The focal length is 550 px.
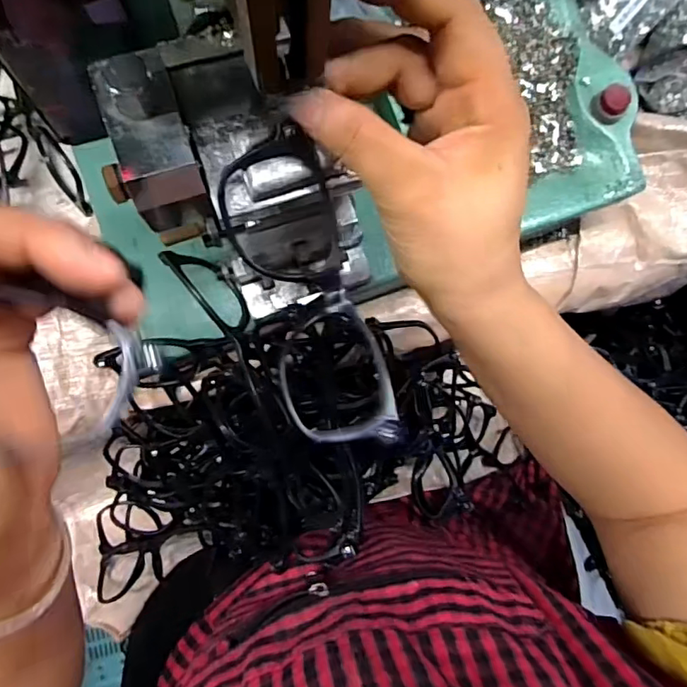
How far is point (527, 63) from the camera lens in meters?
0.379

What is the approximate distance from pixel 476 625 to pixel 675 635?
89 millimetres

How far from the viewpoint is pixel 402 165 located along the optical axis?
0.201 metres

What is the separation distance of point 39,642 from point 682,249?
0.521 meters

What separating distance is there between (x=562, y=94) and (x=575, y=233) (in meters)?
0.110

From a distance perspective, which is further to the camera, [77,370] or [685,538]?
[77,370]

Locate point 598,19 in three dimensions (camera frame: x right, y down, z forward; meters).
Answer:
(0.198, -0.252, 0.425)

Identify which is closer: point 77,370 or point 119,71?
point 119,71

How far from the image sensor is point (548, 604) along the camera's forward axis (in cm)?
29.2

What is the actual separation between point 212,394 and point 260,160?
182mm

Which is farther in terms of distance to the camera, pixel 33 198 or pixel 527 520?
pixel 527 520

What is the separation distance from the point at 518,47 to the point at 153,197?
28.6 centimetres

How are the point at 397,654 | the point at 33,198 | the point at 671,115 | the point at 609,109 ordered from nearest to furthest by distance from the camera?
1. the point at 397,654
2. the point at 609,109
3. the point at 33,198
4. the point at 671,115

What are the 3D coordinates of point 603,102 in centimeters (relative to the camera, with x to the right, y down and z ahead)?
(17.5, -16.2, 36.8)

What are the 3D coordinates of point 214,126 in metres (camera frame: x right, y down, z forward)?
(-0.057, -0.096, 0.241)

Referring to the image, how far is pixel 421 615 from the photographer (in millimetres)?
274

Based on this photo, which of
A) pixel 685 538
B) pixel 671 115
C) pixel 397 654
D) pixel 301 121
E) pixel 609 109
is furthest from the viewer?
pixel 671 115

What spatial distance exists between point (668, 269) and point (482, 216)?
340mm

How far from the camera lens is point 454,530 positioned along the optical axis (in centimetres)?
46.2

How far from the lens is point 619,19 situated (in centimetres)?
42.5

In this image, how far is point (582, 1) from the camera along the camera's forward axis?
1.404ft

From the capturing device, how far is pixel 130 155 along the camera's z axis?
0.228 m

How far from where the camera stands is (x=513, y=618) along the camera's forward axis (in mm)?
279
